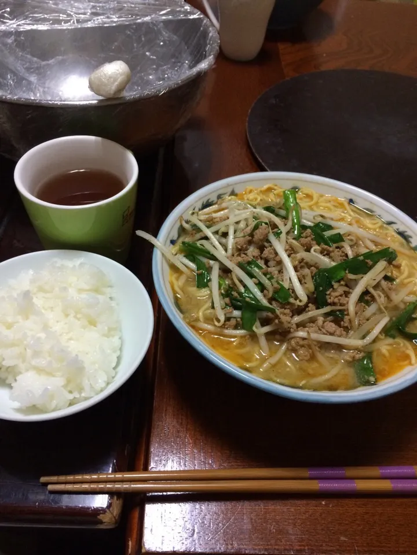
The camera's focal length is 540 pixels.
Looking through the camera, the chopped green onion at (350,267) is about 35.7 centimetres away.
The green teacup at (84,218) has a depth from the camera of 34.2 centimetres.
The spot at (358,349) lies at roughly 33.8 centimetres from the camera.
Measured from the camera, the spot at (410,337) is 34.3 centimetres away.
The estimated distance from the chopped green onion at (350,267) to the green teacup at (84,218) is 17.6 centimetres.
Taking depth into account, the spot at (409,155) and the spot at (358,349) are 23.8 centimetres apart.
